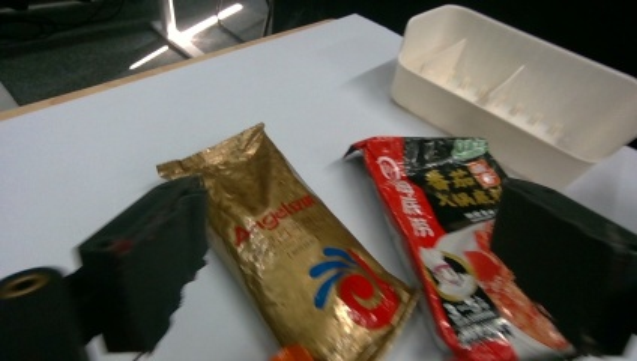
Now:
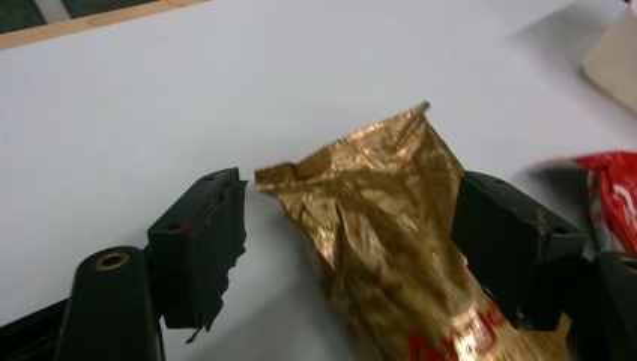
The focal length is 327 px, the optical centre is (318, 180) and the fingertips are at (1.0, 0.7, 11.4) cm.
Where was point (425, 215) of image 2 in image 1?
[255, 179]
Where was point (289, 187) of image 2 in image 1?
[178, 173]
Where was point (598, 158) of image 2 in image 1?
[363, 141]
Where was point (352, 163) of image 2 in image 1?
[218, 159]
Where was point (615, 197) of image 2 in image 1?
[378, 163]
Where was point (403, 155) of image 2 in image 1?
[250, 153]
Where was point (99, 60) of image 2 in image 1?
[59, 123]
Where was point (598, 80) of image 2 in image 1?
[400, 103]
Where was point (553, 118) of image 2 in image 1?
[367, 128]
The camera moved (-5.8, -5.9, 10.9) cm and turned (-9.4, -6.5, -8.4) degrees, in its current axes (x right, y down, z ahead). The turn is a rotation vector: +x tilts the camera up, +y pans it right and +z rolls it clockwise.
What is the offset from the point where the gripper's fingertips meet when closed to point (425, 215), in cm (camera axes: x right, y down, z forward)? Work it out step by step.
Match in image 1: (255, 179)
Lens distortion: small
With the camera's turn undone = (255, 179) rotated by (9.4, 6.5, 8.4) degrees = (297, 119)
Shift in x = 297 - 425 = -128 px
Pixels from centre = 297 - 318 = -21 px
Depth = (focal length * move right - pixels from centre * move ahead) / shift = (327 * (-5.8) - (-21) * 10.9) / (-128) = (-1896.6 - (-228.9)) / (-128) = -1667.7 / (-128) = 13.0 cm
Right of the camera = (x - centre x) * depth / focal length = (425 - 318) * 13.0 / 327 = 4.3 cm
Down from the camera = (y - centre y) * depth / focal length = (215 - 180) * 13.0 / 327 = 1.4 cm
Offset = (right, down, depth) - fingertips = (4.3, 1.4, 13.0) - (1.0, 0.7, 11.4) = (3.3, 0.7, 1.6) cm
If I closed now, would that point be between the fingertips? maybe
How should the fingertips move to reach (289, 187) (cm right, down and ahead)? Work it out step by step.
Match in image 1: (178, 173)
Lens distortion: small
With the camera's turn undone = (178, 173) rotated by (9.4, 6.5, 8.4) degrees = (224, 103)
Shift in y = 103 - 187 = -84 px
Pixels from centre = 103 - 180 = -77 px
Depth = (focal length * move down - pixels from centre * move ahead) / shift = (327 * (-5.9) - (-77) * 10.9) / (-84) = (-1929.3 - (-839.3)) / (-84) = -1090 / (-84) = 13.0 cm
Right of the camera = (x - centre x) * depth / focal length = (289 - 318) * 13.0 / 327 = -1.2 cm
Down from the camera = (y - centre y) * depth / focal length = (187 - 180) * 13.0 / 327 = 0.3 cm
Offset = (right, down, depth) - fingertips = (-1.2, 0.3, 13.0) - (1.0, 0.7, 11.4) = (-2.2, -0.4, 1.6) cm
If I closed now, would that point be between the fingertips? no
